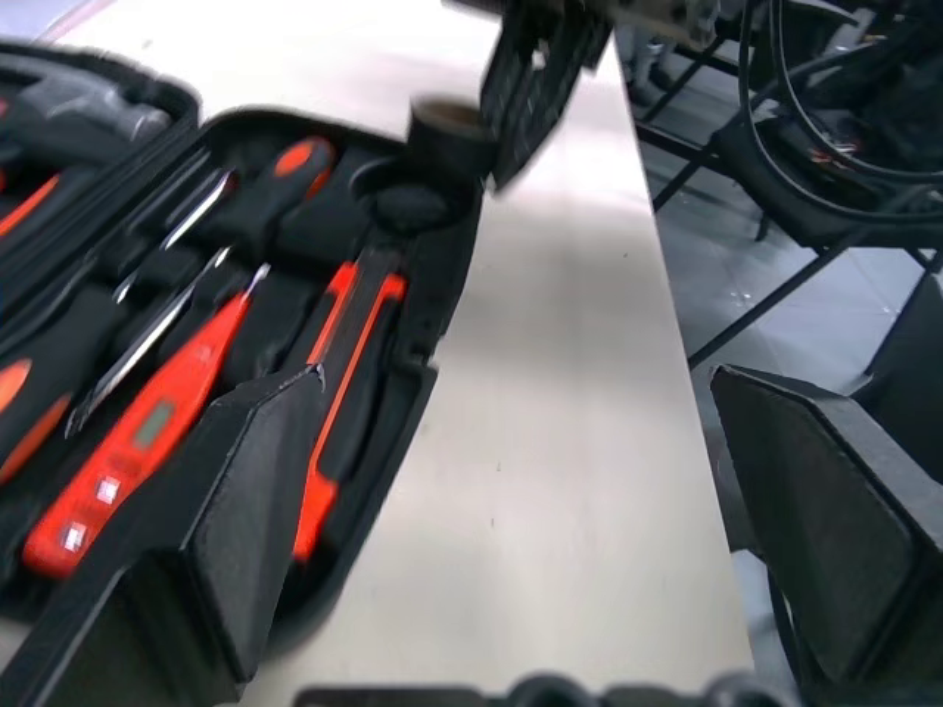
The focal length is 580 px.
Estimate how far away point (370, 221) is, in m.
0.258
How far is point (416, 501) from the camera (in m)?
0.199
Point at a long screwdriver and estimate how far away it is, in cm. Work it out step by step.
Position in the image: (158, 419)
Edge pixels: (39, 572), (249, 301)
Span in the image = sqrt((249 - 39)**2 + (572 - 301)**2) = 343 px
Real span ~ 10.5 cm
Depth = focal length * real span / span in the image = 580 * 10.5 / 343 = 17.8 cm
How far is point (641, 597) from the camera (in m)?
0.193
